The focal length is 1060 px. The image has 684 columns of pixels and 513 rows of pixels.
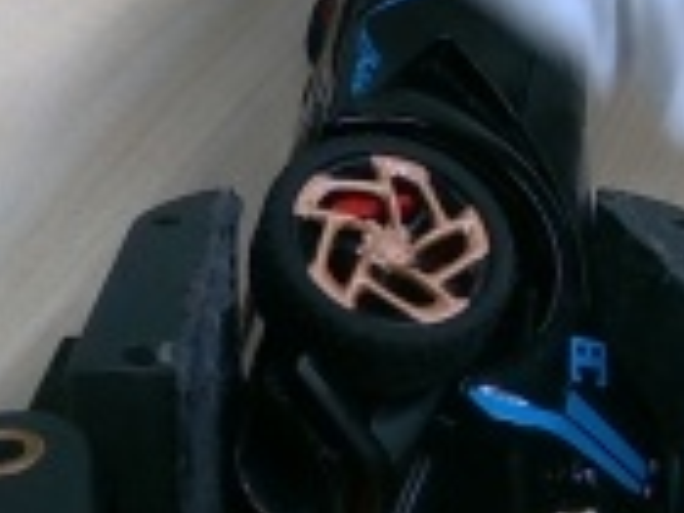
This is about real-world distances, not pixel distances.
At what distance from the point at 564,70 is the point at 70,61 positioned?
97 mm

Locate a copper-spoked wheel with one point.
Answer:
(388, 236)

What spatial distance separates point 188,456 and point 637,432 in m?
0.035

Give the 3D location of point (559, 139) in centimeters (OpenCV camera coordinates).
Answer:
(2.0, -1.1, 10.0)

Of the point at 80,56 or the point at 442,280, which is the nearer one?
the point at 442,280

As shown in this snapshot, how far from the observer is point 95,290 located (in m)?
0.151

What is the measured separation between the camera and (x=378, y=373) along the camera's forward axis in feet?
0.273

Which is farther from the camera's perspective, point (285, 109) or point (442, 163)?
point (285, 109)

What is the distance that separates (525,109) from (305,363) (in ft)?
0.113

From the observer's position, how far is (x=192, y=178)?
0.167 m

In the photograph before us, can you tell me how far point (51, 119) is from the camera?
0.165 m

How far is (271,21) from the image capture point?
0.631 feet

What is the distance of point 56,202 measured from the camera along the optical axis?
0.515 feet

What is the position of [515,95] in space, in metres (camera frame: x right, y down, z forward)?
(0.017, -0.016, 0.102)

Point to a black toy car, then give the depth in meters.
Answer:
(412, 329), 0.082 meters

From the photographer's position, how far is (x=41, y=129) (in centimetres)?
16.4

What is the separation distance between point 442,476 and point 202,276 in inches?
0.97

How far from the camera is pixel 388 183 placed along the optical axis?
0.088 meters
